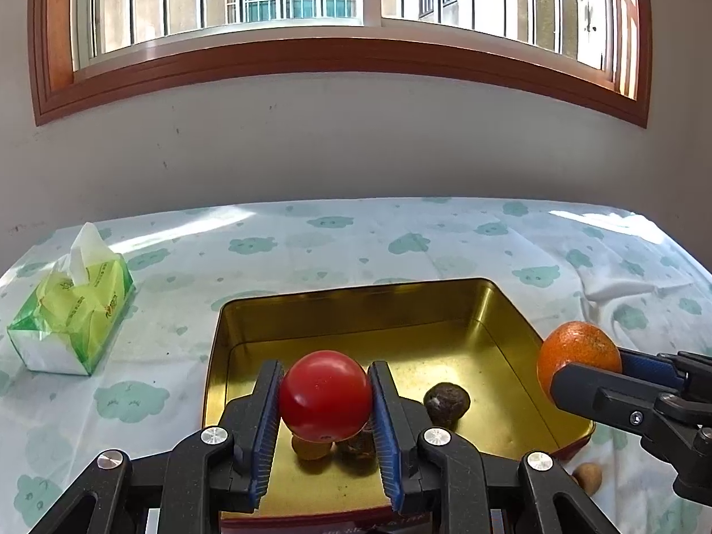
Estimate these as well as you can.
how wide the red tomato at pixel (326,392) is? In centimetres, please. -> 2.9
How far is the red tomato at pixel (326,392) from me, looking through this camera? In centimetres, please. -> 10.1
